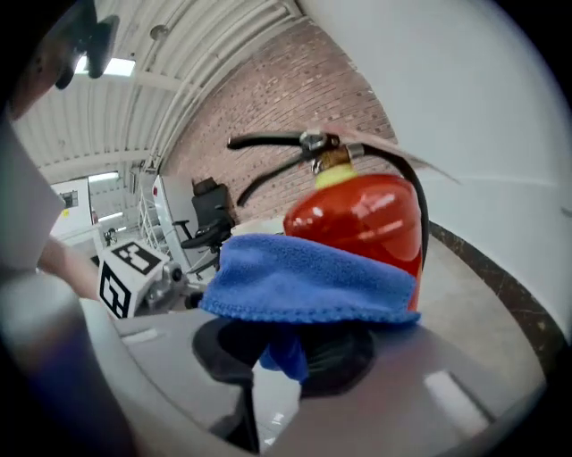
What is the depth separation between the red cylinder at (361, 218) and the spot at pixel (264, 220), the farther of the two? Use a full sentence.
The front-to-back separation from the red cylinder at (361, 218) back to the spot at pixel (264, 220) is 1.45 m.
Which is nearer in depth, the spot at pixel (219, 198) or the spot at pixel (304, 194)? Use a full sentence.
When the spot at pixel (219, 198) and the spot at pixel (304, 194) are compared by distance to the camera, the closer is the spot at pixel (304, 194).
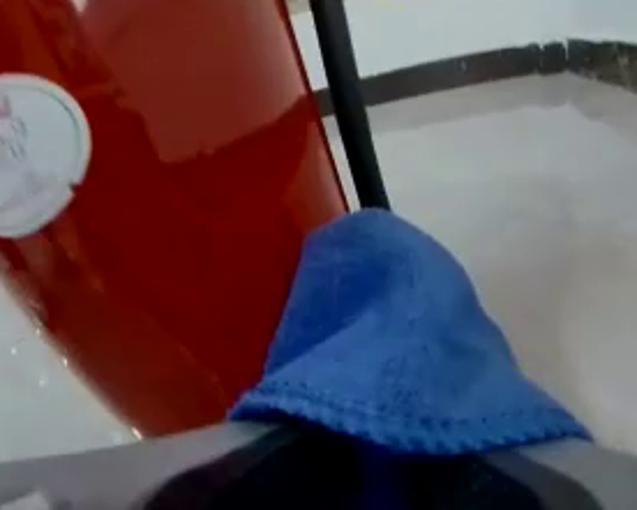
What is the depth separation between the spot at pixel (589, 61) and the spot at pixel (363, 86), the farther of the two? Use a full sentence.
The front-to-back separation from the spot at pixel (589, 61) back to the spot at pixel (363, 86) is 0.44 m.
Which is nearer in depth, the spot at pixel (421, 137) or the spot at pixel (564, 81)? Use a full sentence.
When the spot at pixel (421, 137) and the spot at pixel (564, 81) are compared by distance to the camera, the closer is the spot at pixel (421, 137).
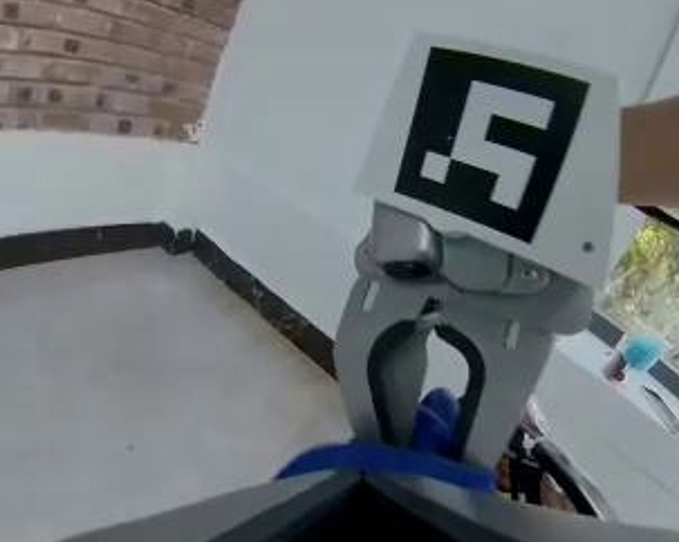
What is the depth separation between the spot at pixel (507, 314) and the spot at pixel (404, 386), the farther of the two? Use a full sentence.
The front-to-back separation from the spot at pixel (507, 314) back to the spot at pixel (404, 386) is 0.04 m.
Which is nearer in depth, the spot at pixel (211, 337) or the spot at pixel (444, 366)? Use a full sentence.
When the spot at pixel (211, 337) and the spot at pixel (444, 366) are compared by distance to the camera, the closer is the spot at pixel (444, 366).
